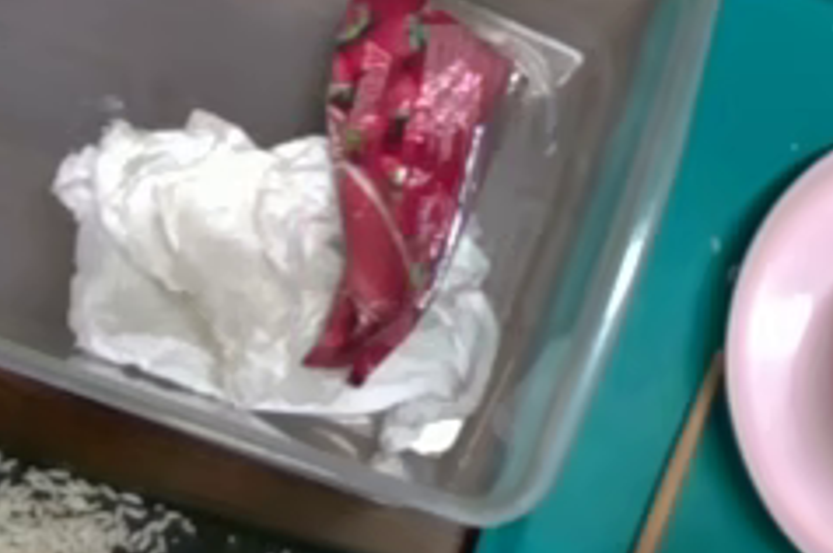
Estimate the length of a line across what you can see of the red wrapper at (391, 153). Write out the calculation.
Physical size ≈ 12.1 cm
Edge pixels: (321, 364), (439, 12)
Size in pixels = sqrt((439 - 321)^2 + (364 - 12)^2) = 371 px
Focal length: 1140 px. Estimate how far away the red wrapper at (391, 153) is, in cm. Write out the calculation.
Depth = focal length * physical size / size in pixels = 1140 * 12.1 / 371 = 37.2 cm
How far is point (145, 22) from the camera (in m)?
0.392
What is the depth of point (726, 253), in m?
0.427
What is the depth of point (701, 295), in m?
0.424
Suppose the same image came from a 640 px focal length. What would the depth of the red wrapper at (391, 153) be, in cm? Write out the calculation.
Depth = focal length * physical size / size in pixels = 640 * 12.1 / 371 = 20.9 cm
